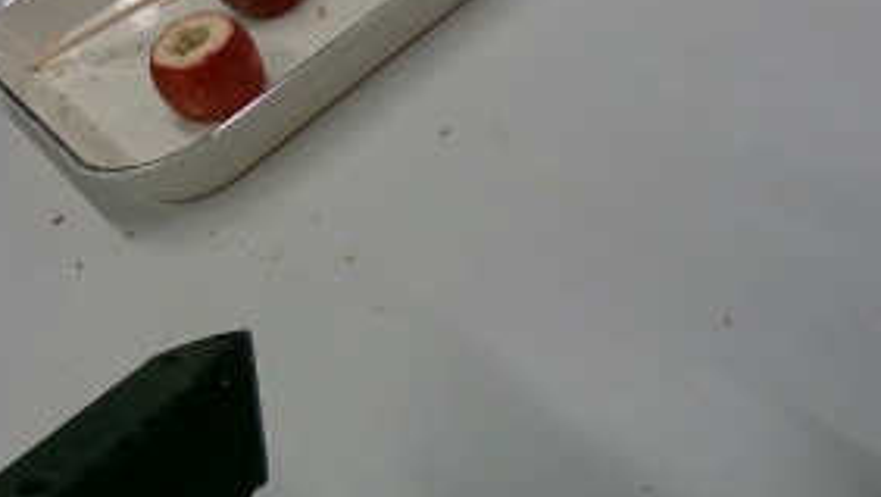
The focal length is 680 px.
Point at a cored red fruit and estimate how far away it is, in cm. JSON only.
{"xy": [207, 64], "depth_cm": 18.5}
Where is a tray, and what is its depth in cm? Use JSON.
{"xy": [67, 101], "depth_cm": 22.5}
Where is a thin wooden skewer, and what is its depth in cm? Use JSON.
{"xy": [54, 48], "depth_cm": 24.9}
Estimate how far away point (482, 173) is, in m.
0.17
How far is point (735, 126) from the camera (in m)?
0.16
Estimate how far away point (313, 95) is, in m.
0.18
